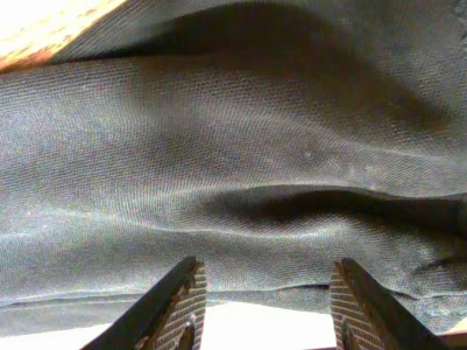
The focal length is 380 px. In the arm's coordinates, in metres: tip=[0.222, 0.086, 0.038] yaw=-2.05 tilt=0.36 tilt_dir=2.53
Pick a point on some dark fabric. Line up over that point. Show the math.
Dark fabric: pixel (297, 117)
Spot straight below the gripper: (271, 179)
Error right in the picture ≈ 0.007 m
Error up in the picture ≈ 0.024 m
Picture right, in the arm's axes = (cos(yaw), sin(yaw)) = (cos(-2.05), sin(-2.05)) = (-0.461, -0.887)
Picture up, in the arm's axes = (-sin(yaw), cos(yaw)) = (0.887, -0.461)
Move = error right × picture right + error up × picture up = 0.007 × (-0.461, -0.887) + 0.024 × (0.887, -0.461) = (0.018, -0.017) m
Target = tip + move = (0.222, 0.086) + (0.018, -0.017) = (0.240, 0.069) m
Length of the move = √(0.018² + (-0.017)²) = 0.025 m
Lined up to begin with (within 0.02 m)? 0.025 ≥ 0.02, so no
